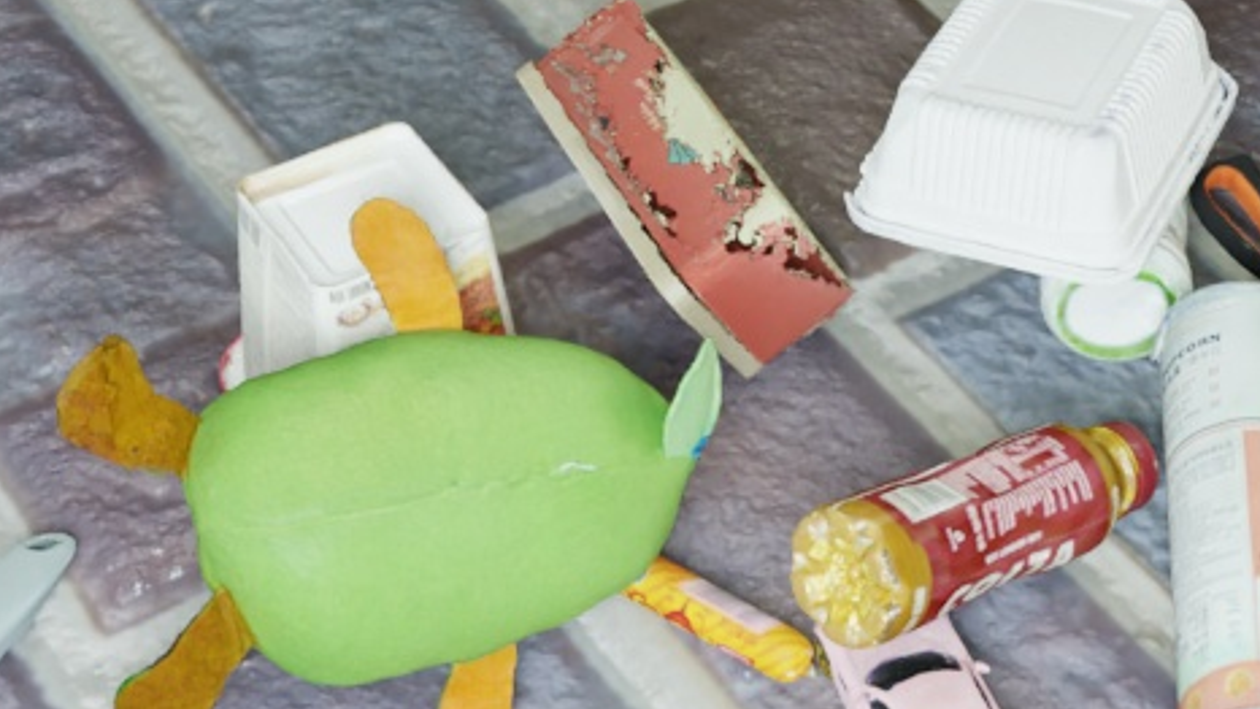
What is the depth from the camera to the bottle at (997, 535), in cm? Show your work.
Opposite edges: (793, 597), (1159, 461)
Real size across the line of sight ≈ 15.5 cm
Size in pixels = √((1159 − 793)² + (597 − 461)²) = 390 px
Focal length ≈ 2480 px
Distance = focal length × real size / size in pixels = 2480 × 15.5 / 390 = 98.6 cm
